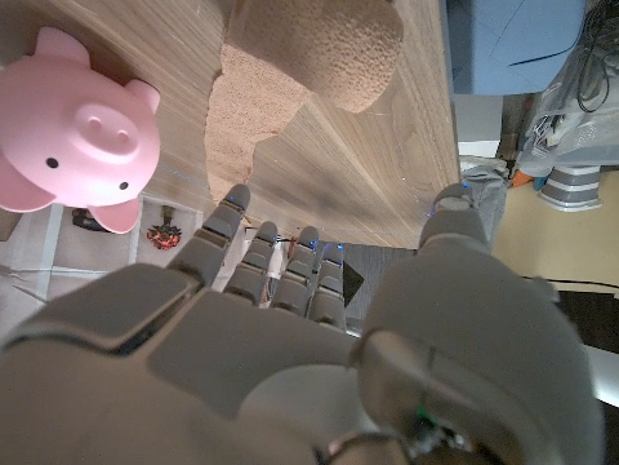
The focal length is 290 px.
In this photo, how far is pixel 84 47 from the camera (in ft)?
0.771

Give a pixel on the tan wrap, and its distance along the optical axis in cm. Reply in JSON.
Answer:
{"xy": [277, 89], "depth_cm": 24.6}

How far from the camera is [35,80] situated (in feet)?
0.682

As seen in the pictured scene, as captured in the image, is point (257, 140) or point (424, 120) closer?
point (424, 120)

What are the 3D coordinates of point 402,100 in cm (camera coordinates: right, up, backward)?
(7.5, 9.8, -23.5)

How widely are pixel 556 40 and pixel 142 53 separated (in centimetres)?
85.2

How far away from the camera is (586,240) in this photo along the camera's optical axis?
1.627 metres

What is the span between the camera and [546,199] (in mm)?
1694

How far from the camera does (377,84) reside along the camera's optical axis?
0.152 meters

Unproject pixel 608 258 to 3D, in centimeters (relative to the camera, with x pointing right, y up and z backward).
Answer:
(163.9, -13.6, -157.5)

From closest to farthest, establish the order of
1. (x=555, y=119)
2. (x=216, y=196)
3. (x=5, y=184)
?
1. (x=5, y=184)
2. (x=216, y=196)
3. (x=555, y=119)

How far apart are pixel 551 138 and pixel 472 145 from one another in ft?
1.026

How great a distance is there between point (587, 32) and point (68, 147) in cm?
162.1

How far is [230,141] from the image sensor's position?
35.4 centimetres

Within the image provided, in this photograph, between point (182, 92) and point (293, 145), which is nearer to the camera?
point (182, 92)

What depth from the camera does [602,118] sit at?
1.222 m

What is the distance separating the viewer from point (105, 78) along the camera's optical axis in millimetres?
236

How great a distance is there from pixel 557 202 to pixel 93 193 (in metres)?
2.116
